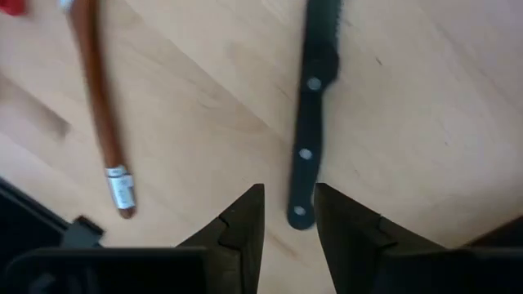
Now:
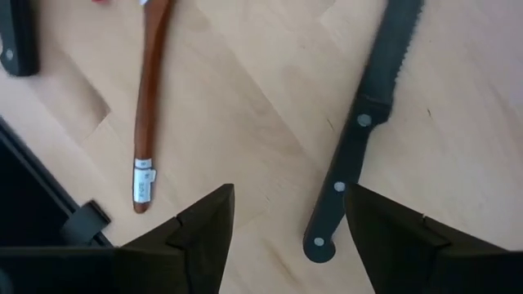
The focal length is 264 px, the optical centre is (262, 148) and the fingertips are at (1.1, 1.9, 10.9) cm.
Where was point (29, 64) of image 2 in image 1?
out of view
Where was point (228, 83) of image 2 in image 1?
[176, 74]
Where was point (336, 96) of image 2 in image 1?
[284, 65]
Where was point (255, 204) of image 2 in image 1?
[236, 187]
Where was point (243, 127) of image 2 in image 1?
[202, 115]
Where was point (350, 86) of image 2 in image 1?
[295, 52]
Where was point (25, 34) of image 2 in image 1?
out of view
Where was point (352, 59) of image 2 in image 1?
[291, 24]
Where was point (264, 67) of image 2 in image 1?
[207, 50]
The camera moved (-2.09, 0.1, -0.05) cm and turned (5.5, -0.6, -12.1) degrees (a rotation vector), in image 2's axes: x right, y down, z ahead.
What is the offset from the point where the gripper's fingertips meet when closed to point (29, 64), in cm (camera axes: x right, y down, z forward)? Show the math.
Same point in image 1: out of view, so can't triangulate
Depth by eye ≈ 18.7 cm
Right of the camera ≈ -16.7 cm
Down from the camera ≈ -6.0 cm
From the fingertips = (right, down, depth) − fingertips = (-16.7, -6.0, 18.7) − (1.1, 1.9, 10.9) = (-17.8, -7.9, 7.8) cm
Would closing now pinch that exact spot? no
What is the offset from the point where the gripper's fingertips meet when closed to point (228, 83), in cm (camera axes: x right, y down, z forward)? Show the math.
Same point in image 1: (176, 74)
Lens distortion: small
With the camera's turn undone = (176, 74) rotated by (-5.5, 0.6, 12.1) degrees = (195, 85)
Shift in x = 195 − 228 = -33 px
Pixels from centre = 195 − 262 = -67 px
Depth = (focal length × move right − pixels from centre × move ahead) / shift = (264 × (-2.09) − (-67) × (-0.05)) / (-33) = (-551.76 − 3.35) / (-33) = -555.11 / (-33) = 16.8 cm
Right of the camera = (x − centre x) × depth / focal length = (228 − 262) × 16.8 / 264 = -2.2 cm
Down from the camera = (y − centre y) × depth / focal length = (83 − 148) × 16.8 / 264 = -4.1 cm
From the fingertips = (right, down, depth) − fingertips = (-2.2, -4.1, 16.8) − (1.1, 1.9, 10.9) = (-3.3, -6.0, 5.9) cm
Would closing now pinch that exact spot? no
